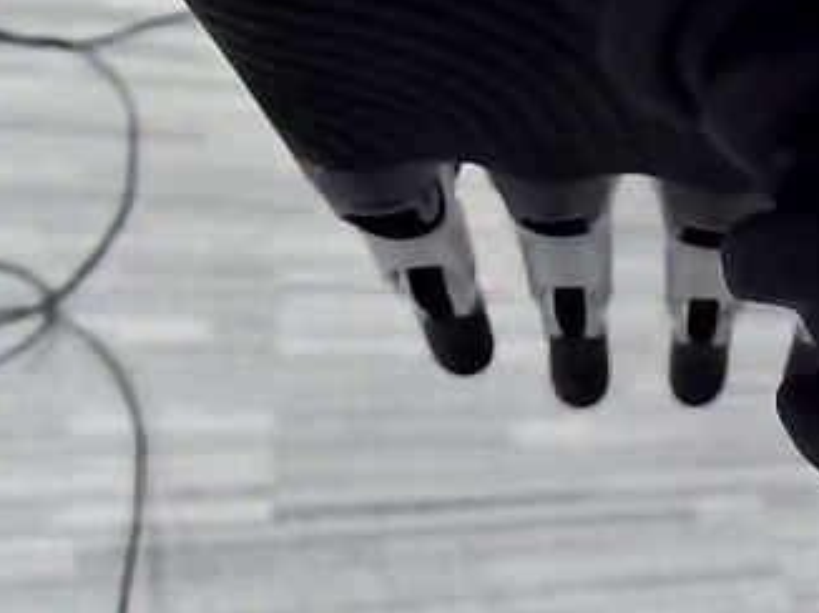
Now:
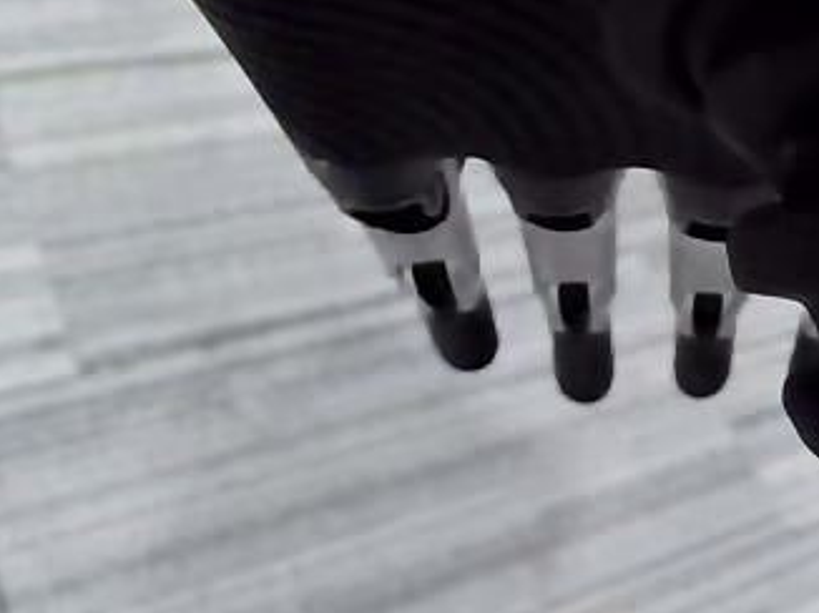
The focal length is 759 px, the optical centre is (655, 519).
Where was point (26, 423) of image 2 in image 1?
[219, 551]
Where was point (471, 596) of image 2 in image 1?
out of view
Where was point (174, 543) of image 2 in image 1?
out of view
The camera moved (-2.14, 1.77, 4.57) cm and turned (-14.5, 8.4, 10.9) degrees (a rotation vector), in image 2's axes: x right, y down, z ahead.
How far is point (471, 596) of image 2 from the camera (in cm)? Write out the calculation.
Match in image 1: out of view, so can't triangulate
Depth by eye ≈ 57.2 cm
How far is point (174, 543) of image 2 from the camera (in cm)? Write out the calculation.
Match in image 1: out of view, so can't triangulate
Depth by eye ≈ 53.3 cm
